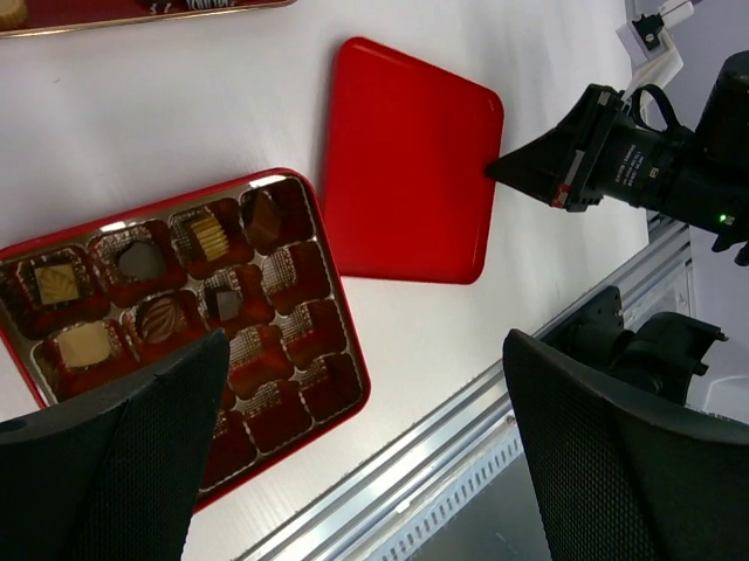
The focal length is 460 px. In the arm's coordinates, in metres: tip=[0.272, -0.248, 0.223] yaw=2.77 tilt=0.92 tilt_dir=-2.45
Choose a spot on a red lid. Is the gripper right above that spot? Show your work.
Red lid: pixel (414, 131)
Where the gripper would land: (218, 284)
Error right in the image ≈ 0.176 m
Error up in the image ≈ 0.121 m
Image right, in the arm's axes = (cos(yaw), sin(yaw)) = (cos(2.77), sin(2.77)) = (-0.932, 0.363)
Image up, in the arm's axes = (-sin(yaw), cos(yaw)) = (-0.363, -0.932)
Move = error right · image right + error up · image up = 0.176 · (-0.932, 0.363) + 0.121 · (-0.363, -0.932) = (-0.208, -0.049) m
Goal = tip + move = (0.272, -0.248) + (-0.208, -0.049) = (0.064, -0.297) m
Distance to move = √((-0.208)² + (-0.049)²) = 0.214 m
Lined up (within 0.02 m)? 0.214 ≥ 0.02, so no
